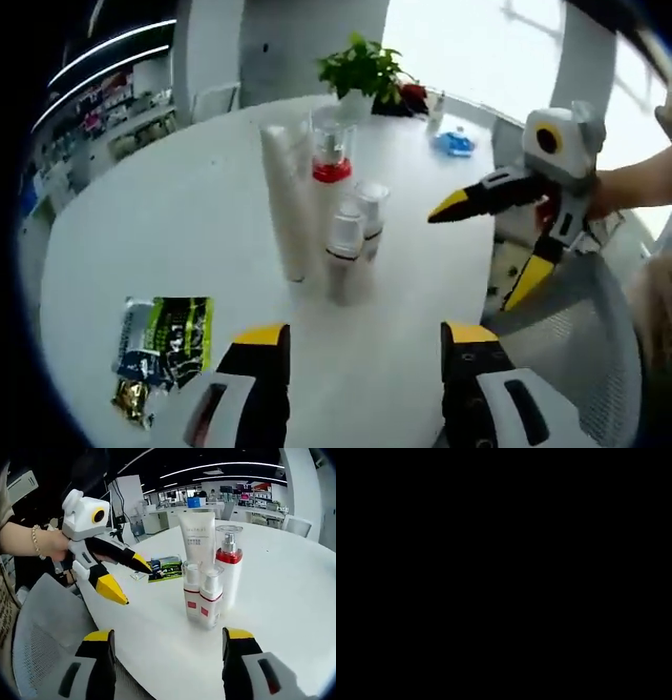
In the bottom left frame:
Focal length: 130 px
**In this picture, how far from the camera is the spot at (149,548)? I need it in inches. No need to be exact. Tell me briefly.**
From the viewpoint of this photo, the spot at (149,548) is 25in away.

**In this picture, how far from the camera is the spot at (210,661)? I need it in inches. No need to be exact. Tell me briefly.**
From the viewpoint of this photo, the spot at (210,661) is 6in away.

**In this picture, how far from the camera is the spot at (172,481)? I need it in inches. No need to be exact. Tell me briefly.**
From the viewpoint of this photo, the spot at (172,481) is 179in away.

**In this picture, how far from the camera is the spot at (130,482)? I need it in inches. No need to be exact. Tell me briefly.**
From the viewpoint of this photo, the spot at (130,482) is 139in away.

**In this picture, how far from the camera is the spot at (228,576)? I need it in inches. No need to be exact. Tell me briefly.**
From the viewpoint of this photo, the spot at (228,576) is 7in away.

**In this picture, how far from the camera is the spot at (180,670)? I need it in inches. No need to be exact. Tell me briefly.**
From the viewpoint of this photo, the spot at (180,670) is 6in away.

